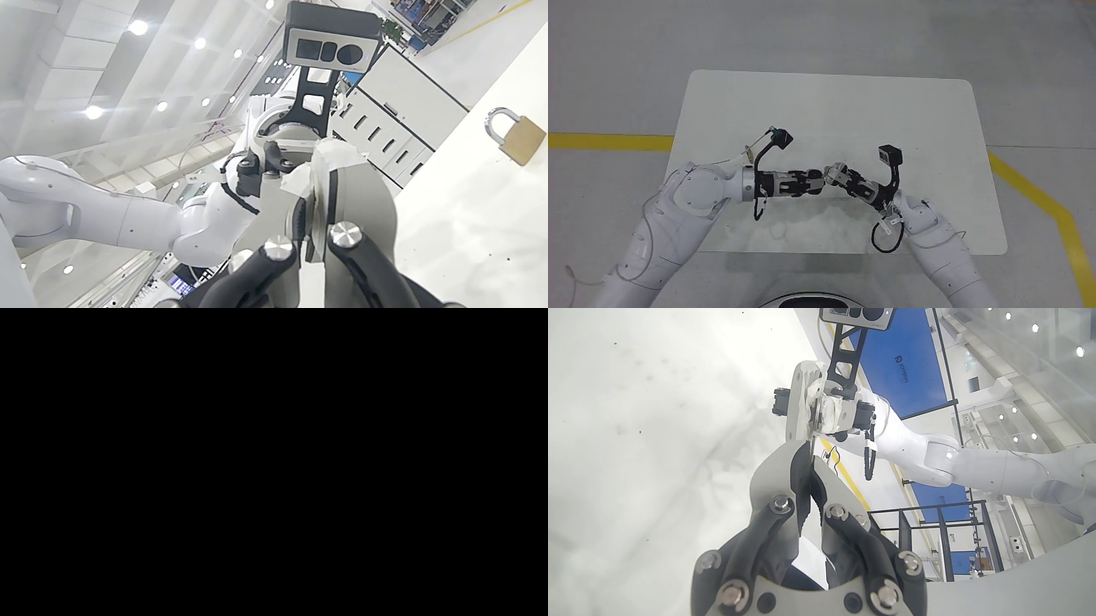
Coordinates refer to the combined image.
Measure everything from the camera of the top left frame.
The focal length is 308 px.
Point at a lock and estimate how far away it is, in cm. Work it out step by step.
Position in the image: (516, 137)
Edge pixels: (498, 147), (525, 115)
Span in the image = √((525 - 498)² + (147 - 115)²) = 42 px
Real span ≈ 4.4 cm
Depth = focal length · real span / span in the image = 308 · 4.4 / 42 = 32.3 cm
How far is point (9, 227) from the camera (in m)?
0.410
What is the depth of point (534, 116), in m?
0.362
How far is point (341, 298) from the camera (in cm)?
8.9
